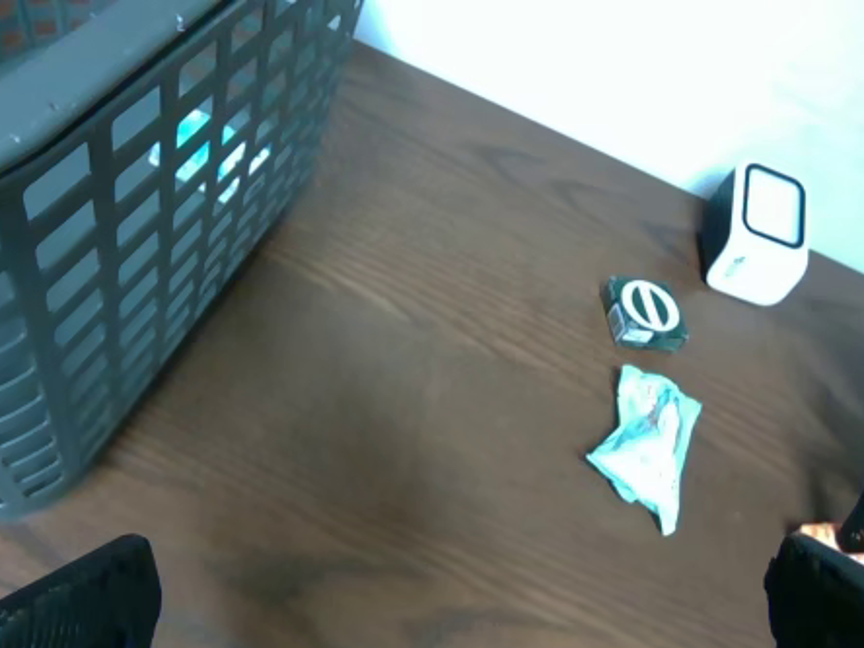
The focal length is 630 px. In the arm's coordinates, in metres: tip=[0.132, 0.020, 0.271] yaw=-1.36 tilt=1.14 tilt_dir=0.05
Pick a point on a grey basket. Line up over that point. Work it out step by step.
Grey basket: at (57, 197)
Going straight down, the gripper lands: below the image
Error right in the image ≈ -0.102 m
Error up in the image ≈ 0.112 m
Image right, in the arm's axes = (cos(yaw), sin(yaw)) = (cos(-1.36), sin(-1.36)) = (0.209, -0.978)
Image up, in the arm's axes = (-sin(yaw), cos(yaw)) = (0.978, 0.209)
Move = error right × image right + error up × image up = -0.102 × (0.209, -0.978) + 0.112 × (0.978, 0.209) = (0.088, 0.123) m
Target = tip + move = (0.132, 0.020) + (0.088, 0.123) = (0.220, 0.143) m
Distance to move = √(0.088² + 0.123²) = 0.151 m
Lined up already (within 0.02 m)? 0.151 ≥ 0.02, so no
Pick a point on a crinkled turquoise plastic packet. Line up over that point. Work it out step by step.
Crinkled turquoise plastic packet: at (637, 458)
Going straight down, the gripper lands: below the image
Error right in the image ≈ 0.218 m
Error up in the image ≈ 0.181 m
Image right, in the arm's axes = (cos(yaw), sin(yaw)) = (cos(-1.36), sin(-1.36)) = (0.209, -0.978)
Image up, in the arm's axes = (-sin(yaw), cos(yaw)) = (0.978, 0.209)
Move = error right × image right + error up × image up = 0.218 × (0.209, -0.978) + 0.181 × (0.978, 0.209) = (0.223, -0.175) m
Target = tip + move = (0.132, 0.020) + (0.223, -0.175) = (0.355, -0.155) m
Distance to move = √(0.223² + (-0.175)²) = 0.283 m
Lined up already (within 0.02 m)? 0.283 ≥ 0.02, so no
